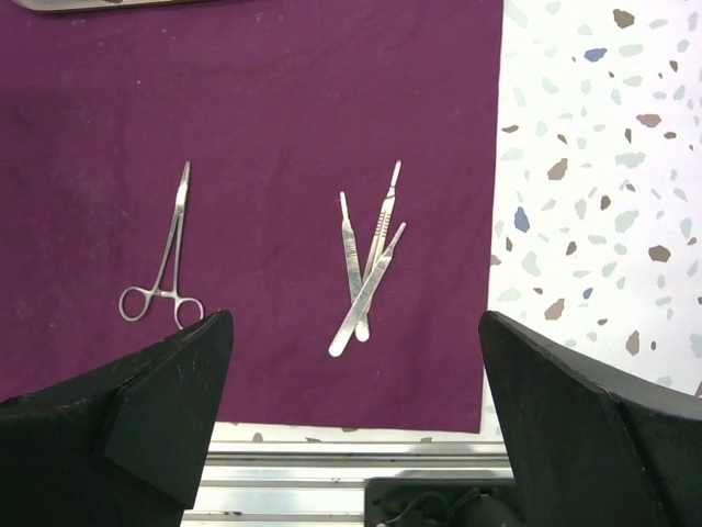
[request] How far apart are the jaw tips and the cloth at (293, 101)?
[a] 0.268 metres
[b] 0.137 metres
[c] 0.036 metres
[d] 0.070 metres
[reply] a
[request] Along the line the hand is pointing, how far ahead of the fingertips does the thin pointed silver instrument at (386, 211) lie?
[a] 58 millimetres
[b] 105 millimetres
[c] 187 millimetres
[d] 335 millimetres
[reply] c
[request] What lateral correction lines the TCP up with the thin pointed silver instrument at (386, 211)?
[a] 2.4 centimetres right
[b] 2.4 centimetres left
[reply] a
